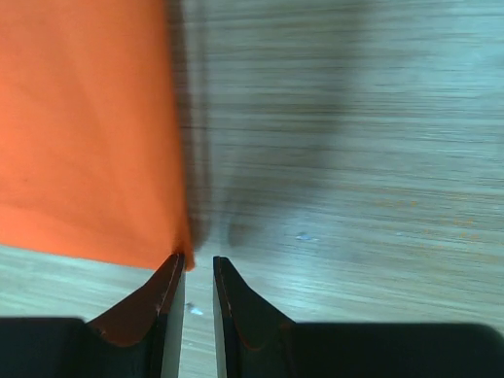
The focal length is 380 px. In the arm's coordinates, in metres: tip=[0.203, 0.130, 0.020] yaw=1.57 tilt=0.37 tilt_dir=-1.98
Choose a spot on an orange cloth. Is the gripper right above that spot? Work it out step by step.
Orange cloth: at (34, 129)
Spot straight below the gripper: (207, 241)
Offset right in the picture: about -0.062 m
Offset up in the picture: about 0.045 m
Picture right, in the arm's axes = (cos(yaw), sin(yaw)) = (cos(1.57), sin(1.57)) = (0.001, 1.000)
Picture up, in the arm's axes = (-sin(yaw), cos(yaw)) = (-1.000, 0.001)
Move = offset right * picture right + offset up * picture up = -0.062 * (0.001, 1.000) + 0.045 * (-1.000, 0.001) = (-0.045, -0.062) m
Target = tip + move = (0.203, 0.130) + (-0.045, -0.062) = (0.158, 0.068) m
Distance to move = sqrt((-0.045)^2 + (-0.062)^2) = 0.077 m
Lined up (within 0.02 m)? 0.077 >= 0.02, so no
